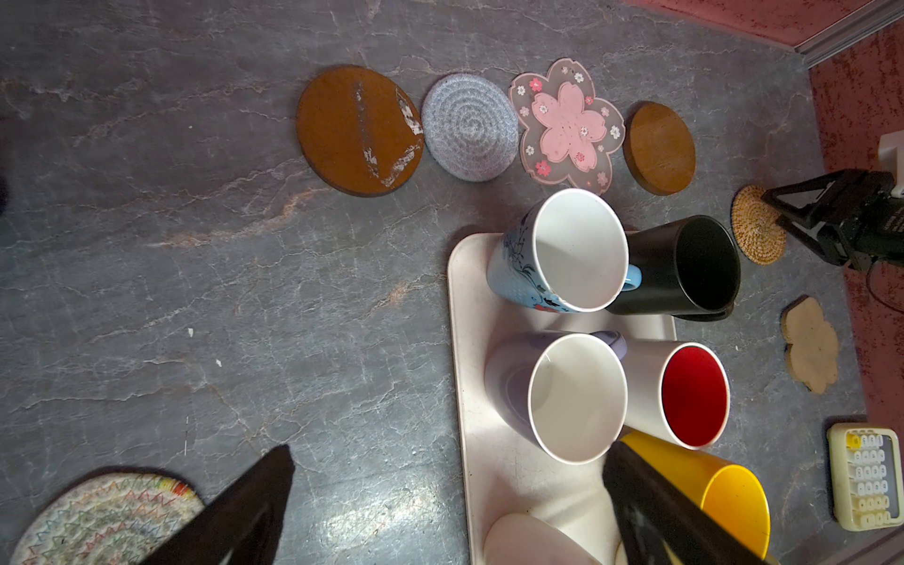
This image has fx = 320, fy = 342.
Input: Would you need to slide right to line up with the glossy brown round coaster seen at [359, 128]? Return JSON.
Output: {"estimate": false}
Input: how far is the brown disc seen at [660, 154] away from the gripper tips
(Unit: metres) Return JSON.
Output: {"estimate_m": 0.444}
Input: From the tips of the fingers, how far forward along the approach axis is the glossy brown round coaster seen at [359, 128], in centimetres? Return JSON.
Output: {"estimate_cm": 24.5}
